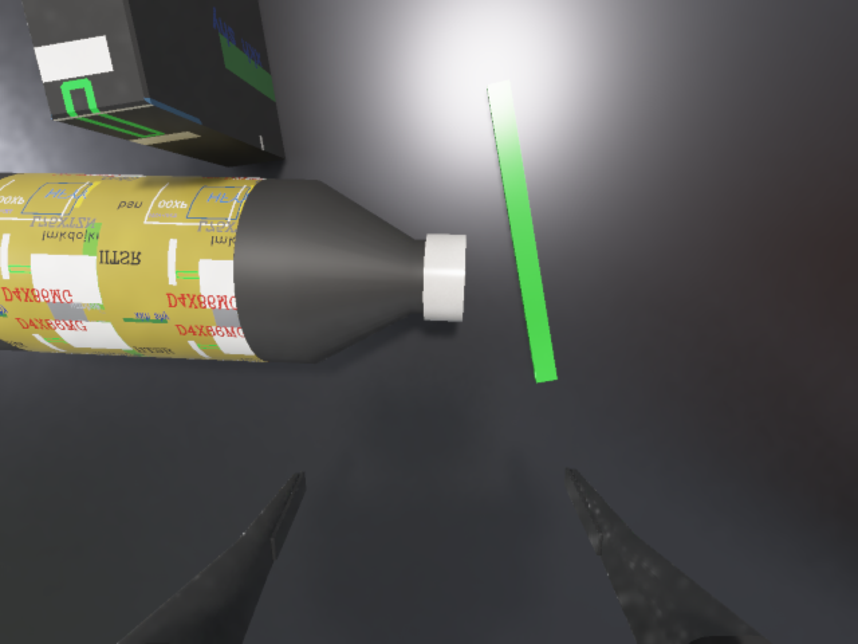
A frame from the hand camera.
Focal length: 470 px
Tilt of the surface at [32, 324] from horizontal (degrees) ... 30°
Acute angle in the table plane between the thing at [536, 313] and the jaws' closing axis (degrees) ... 80°
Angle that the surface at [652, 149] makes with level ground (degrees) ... 0°
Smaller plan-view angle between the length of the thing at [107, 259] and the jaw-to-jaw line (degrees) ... 3°
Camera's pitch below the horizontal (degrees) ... 78°
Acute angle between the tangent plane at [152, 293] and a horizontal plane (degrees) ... 9°
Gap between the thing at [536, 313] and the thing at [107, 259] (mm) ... 25mm
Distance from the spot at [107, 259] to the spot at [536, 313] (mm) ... 150mm
